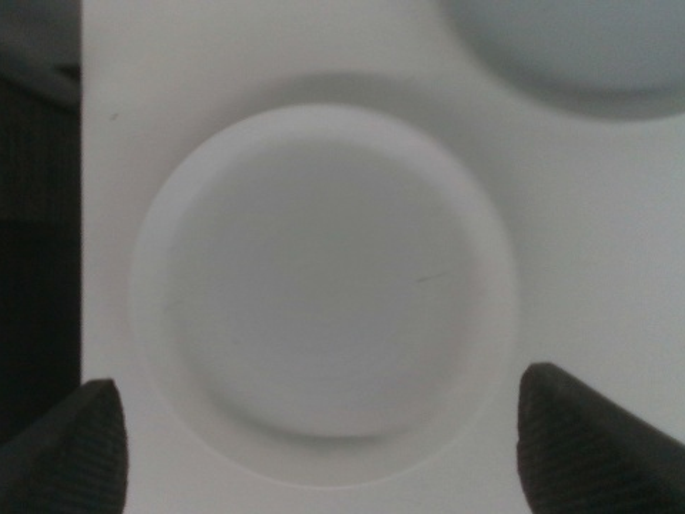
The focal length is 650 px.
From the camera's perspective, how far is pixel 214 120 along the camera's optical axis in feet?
1.111

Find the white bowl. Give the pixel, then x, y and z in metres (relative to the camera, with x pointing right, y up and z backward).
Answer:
(327, 271), at (-0.008, -0.008, -0.332)

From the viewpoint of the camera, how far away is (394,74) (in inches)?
13.21

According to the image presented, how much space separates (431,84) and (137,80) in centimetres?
15.5

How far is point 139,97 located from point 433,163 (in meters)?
0.159

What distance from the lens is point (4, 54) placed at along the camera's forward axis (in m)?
0.265

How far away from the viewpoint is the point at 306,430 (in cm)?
32.9

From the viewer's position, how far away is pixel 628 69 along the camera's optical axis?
33.0 centimetres

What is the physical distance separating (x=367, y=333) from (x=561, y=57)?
0.554 feet

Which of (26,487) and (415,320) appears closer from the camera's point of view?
(26,487)

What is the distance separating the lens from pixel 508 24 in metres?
0.334

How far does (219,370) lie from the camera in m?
0.332

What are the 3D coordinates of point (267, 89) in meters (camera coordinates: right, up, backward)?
(-0.039, 0.088, -0.338)

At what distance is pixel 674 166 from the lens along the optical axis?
0.329 meters

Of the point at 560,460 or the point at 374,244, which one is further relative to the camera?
the point at 374,244

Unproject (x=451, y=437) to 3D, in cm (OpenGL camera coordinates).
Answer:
(5.4, -8.9, -32.3)

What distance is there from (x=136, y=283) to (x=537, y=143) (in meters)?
0.215

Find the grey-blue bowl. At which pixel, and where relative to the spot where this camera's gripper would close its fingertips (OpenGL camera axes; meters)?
(604, 52), offset (0.133, 0.133, -0.212)

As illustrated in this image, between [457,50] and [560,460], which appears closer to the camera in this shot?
[560,460]
